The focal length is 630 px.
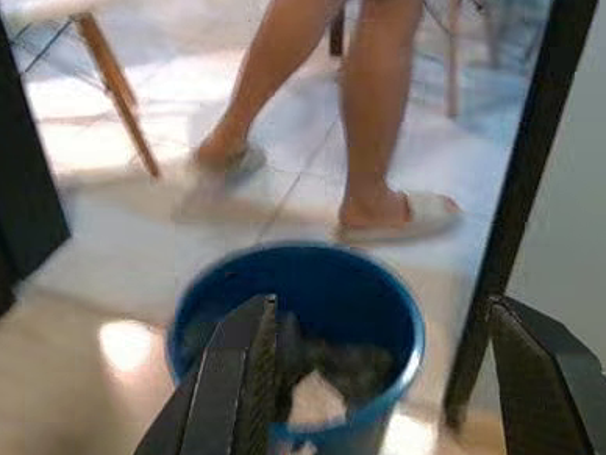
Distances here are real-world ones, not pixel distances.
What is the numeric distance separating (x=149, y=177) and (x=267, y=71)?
351 millimetres

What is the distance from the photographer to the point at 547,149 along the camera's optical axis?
604 millimetres

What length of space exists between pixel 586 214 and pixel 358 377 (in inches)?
13.95

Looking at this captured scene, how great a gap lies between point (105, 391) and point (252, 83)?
62.3 cm

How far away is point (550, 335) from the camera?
0.310 feet

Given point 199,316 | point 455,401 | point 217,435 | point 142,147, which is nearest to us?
point 217,435

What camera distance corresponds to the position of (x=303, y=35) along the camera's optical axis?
115.1cm

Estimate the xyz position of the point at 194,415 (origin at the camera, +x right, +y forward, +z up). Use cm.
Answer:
(-1.3, 7.9, -2.3)

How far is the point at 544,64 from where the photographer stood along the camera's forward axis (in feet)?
1.820

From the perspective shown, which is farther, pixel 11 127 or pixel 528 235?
pixel 11 127

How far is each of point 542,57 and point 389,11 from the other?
474 millimetres

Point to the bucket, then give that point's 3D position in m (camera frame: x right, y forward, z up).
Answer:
(302, 357), at (0.000, 0.823, -0.169)

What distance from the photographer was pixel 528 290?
0.680 meters

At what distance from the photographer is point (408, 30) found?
101.0 centimetres

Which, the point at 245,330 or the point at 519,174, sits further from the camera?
the point at 519,174

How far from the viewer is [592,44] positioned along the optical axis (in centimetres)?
52.0

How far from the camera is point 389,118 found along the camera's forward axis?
1091 mm

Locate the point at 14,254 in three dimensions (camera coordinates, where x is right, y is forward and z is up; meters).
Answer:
(-0.477, 1.068, -0.044)
